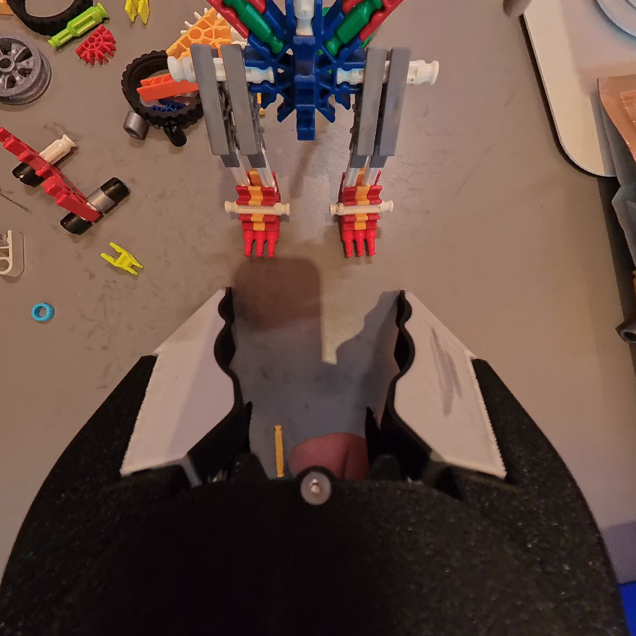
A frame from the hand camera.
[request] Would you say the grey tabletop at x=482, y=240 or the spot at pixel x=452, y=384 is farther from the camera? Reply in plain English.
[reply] The grey tabletop at x=482, y=240, by depth.
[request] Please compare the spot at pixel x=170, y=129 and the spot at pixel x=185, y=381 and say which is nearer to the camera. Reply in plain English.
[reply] The nearer one is the spot at pixel x=185, y=381.
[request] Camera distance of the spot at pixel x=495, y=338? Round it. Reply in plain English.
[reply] Maybe 15 centimeters.
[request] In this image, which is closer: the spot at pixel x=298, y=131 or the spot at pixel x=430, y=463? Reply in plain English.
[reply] The nearer one is the spot at pixel x=430, y=463.
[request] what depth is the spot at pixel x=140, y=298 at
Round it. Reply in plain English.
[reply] It's roughly 15 centimeters from the lens.
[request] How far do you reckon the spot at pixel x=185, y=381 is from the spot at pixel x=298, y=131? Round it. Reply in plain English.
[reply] Roughly 9 centimeters.
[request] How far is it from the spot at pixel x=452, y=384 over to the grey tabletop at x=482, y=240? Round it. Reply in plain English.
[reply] I get 11 centimeters.
